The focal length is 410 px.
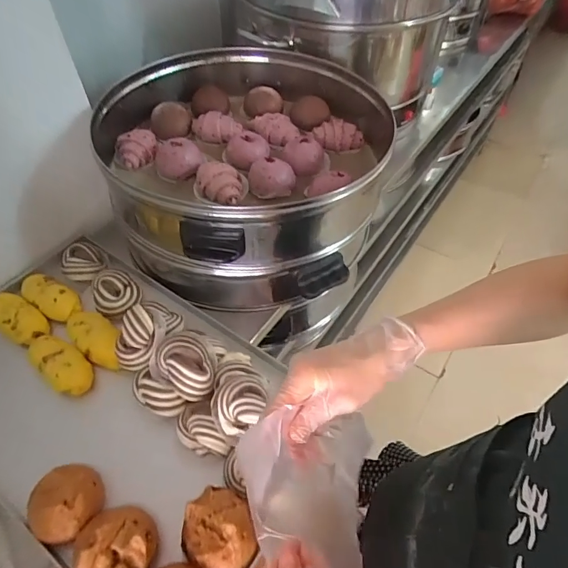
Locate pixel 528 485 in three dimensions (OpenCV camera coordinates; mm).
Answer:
(162, 133, 269)

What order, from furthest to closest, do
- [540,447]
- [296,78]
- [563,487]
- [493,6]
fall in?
[493,6] > [296,78] > [540,447] > [563,487]

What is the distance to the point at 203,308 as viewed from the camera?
2.340ft

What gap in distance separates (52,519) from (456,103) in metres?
1.353

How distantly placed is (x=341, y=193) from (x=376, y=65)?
2.592ft

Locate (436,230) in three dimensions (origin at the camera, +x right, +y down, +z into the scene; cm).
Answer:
(74.1, -26.0, 197.2)

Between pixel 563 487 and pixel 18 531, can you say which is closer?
pixel 563 487

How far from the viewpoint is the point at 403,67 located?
93.6cm

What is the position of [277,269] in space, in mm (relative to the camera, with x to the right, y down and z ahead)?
(-10, -23, 638)

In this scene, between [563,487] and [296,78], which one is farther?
[296,78]

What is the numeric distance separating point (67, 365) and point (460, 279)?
1940 mm

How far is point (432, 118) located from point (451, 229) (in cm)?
100.0

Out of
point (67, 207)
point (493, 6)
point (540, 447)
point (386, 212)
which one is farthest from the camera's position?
point (493, 6)

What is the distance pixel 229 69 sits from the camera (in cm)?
86.2

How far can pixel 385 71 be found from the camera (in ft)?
4.008

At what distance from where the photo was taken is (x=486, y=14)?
1380 mm

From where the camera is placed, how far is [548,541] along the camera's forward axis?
0.776 ft

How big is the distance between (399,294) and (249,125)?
1372mm

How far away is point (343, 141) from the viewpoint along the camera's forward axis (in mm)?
807

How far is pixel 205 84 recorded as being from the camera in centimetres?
87.1

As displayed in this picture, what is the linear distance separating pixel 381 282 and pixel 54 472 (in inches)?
44.27

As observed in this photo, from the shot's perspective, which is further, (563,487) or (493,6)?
(493,6)

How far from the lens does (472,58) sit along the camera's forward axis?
53.78 inches
